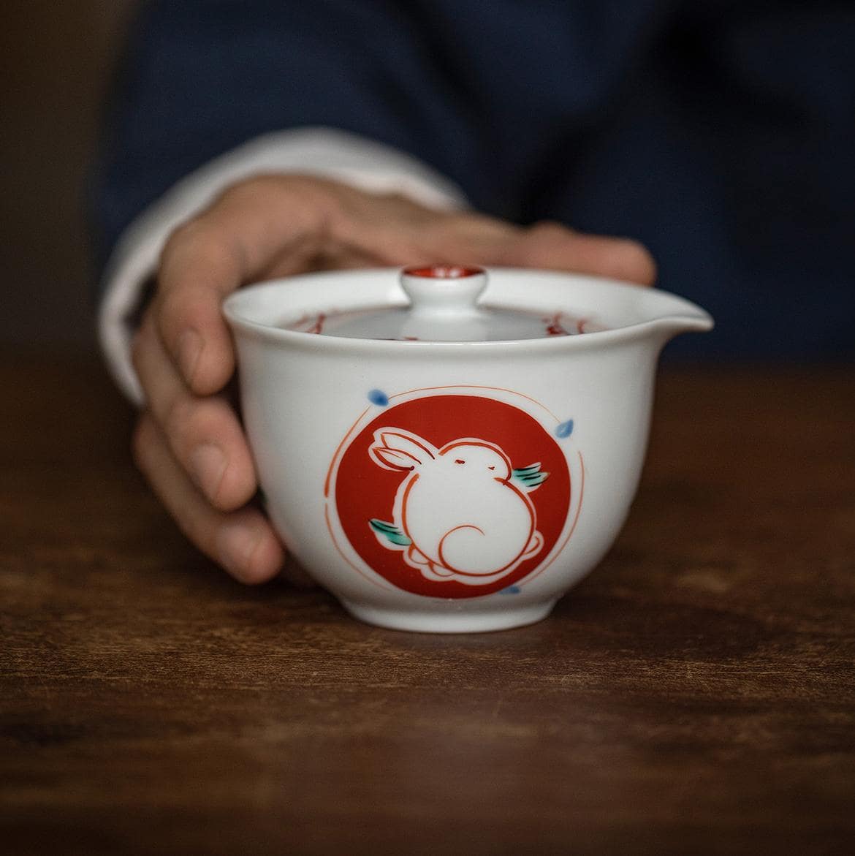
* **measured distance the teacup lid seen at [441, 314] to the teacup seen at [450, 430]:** 4.0 centimeters
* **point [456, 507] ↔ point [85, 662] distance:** 8.7 centimeters
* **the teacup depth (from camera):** 37.3 centimeters
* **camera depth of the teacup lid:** 40.3 centimeters
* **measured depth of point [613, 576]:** 42.8 centimeters
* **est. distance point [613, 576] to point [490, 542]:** 5.9 centimeters
